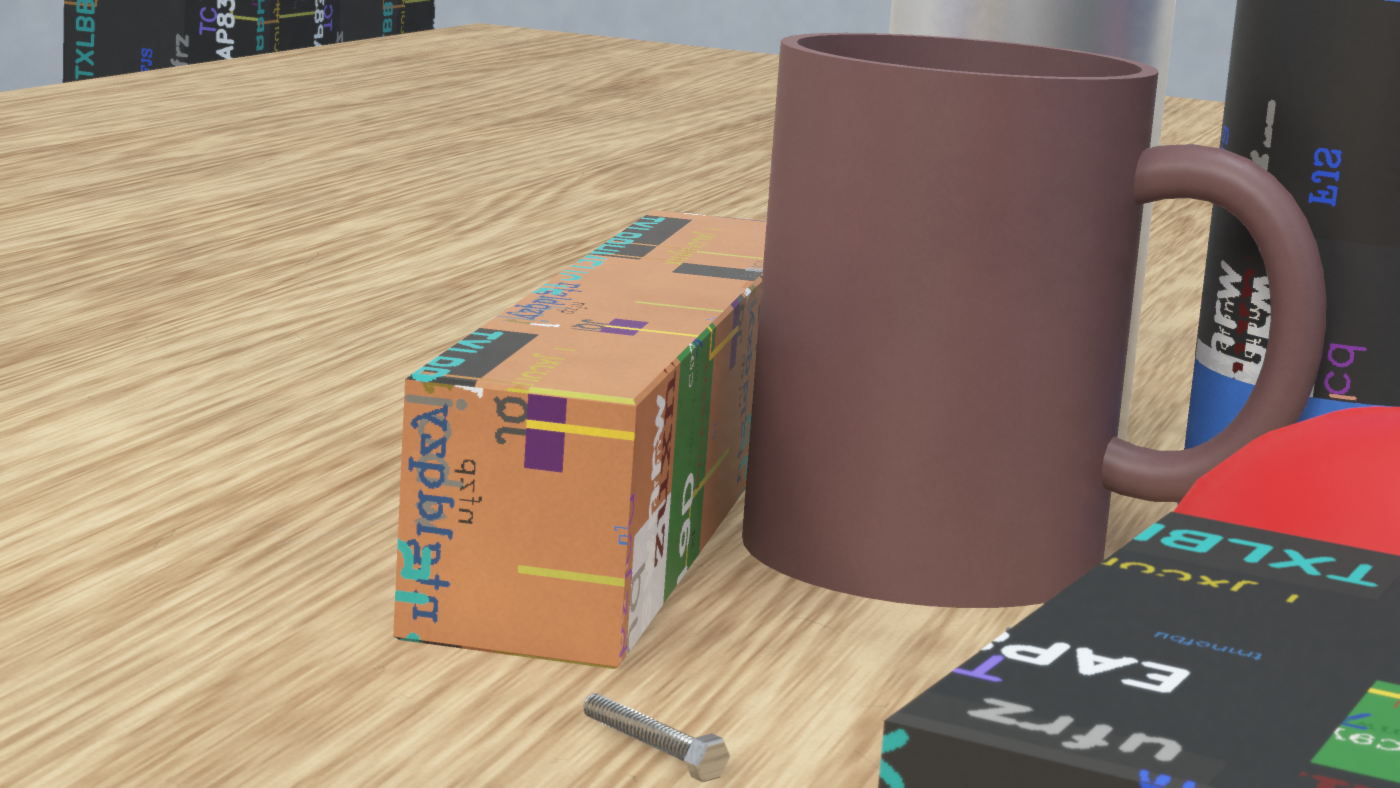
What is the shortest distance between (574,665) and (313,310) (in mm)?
282

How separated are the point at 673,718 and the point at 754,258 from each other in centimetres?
16.6

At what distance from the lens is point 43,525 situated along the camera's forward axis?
0.481 metres

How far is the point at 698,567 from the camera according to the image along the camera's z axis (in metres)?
0.484

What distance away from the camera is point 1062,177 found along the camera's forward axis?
0.456m

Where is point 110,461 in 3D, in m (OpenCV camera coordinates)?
(-0.122, 0.014, 0.527)

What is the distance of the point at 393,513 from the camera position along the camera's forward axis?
0.505m

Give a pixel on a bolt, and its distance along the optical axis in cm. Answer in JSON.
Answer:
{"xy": [662, 737], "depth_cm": 38.5}

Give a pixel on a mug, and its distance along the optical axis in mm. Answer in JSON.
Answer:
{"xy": [978, 314], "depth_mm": 458}

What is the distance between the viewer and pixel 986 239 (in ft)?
1.494

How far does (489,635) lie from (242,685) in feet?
0.144

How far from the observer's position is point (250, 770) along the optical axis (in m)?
0.372

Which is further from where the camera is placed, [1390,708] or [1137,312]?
[1137,312]

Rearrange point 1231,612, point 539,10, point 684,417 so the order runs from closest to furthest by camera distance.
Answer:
1. point 1231,612
2. point 684,417
3. point 539,10

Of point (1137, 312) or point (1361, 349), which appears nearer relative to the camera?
point (1361, 349)

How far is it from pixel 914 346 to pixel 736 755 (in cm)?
10.0

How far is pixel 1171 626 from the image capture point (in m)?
0.262

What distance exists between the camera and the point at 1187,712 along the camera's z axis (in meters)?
0.237

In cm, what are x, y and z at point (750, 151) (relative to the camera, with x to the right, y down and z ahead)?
(2.1, -10.0, 105.4)
